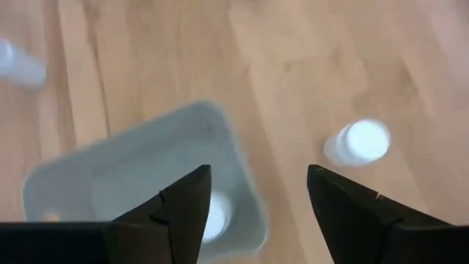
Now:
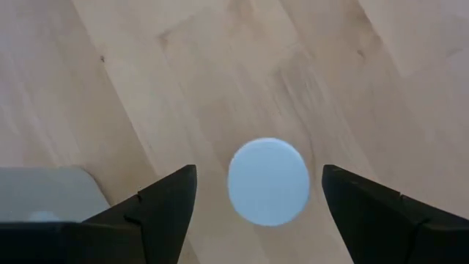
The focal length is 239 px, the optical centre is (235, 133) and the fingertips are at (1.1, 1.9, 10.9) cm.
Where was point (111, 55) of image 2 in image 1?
[254, 69]
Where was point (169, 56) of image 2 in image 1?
[289, 78]
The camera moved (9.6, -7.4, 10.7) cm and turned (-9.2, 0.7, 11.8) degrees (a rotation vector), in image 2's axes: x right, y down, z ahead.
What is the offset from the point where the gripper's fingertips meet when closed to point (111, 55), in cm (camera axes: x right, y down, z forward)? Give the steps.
Match in image 1: (254, 69)
Lens distortion: small
Corrected for the turn = (254, 69) rotated by (9.2, -0.7, -11.8) degrees = (234, 23)
Parallax in x = 234 - 111 = 123 px
Pixels from centre = 234 - 235 = -1 px
Depth = (focal length × move right - pixels from centre × move ahead) / parallax = (239 × 9.6 - (-1) × 10.7) / 123 = (2294.4 - (-10.7)) / 123 = 2305.1 / 123 = 18.7 cm
Right of the camera = (x - centre x) × depth / focal length = (111 - 235) × 18.7 / 239 = -9.7 cm
Down from the camera = (y - centre y) × depth / focal length = (55 - 133) × 18.7 / 239 = -6.1 cm
Offset = (right, down, depth) - fingertips = (-9.7, -6.1, 18.7) - (1.1, 1.9, 10.9) = (-10.8, -8.0, 7.8) cm
If I closed now, would that point be between the fingertips? no
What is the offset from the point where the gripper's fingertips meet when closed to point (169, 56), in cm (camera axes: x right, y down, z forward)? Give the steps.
Match in image 1: (289, 78)
Lens distortion: small
Corrected for the turn = (289, 78) rotated by (9.2, -0.7, -11.8) degrees = (272, 26)
Parallax in x = 272 - 169 = 103 px
Pixels from centre = 272 - 235 = 37 px
Depth = (focal length × move right - pixels from centre × move ahead) / parallax = (239 × 9.6 - 37 × 10.7) / 103 = (2294.4 - 395.9) / 103 = 1898.5 / 103 = 18.4 cm
Right of the camera = (x - centre x) × depth / focal length = (169 - 235) × 18.4 / 239 = -5.1 cm
Down from the camera = (y - centre y) × depth / focal length = (56 - 133) × 18.4 / 239 = -5.9 cm
Offset = (right, down, depth) - fingertips = (-5.1, -5.9, 18.4) - (1.1, 1.9, 10.9) = (-6.2, -7.8, 7.5) cm
If I closed now, would that point be between the fingertips? no
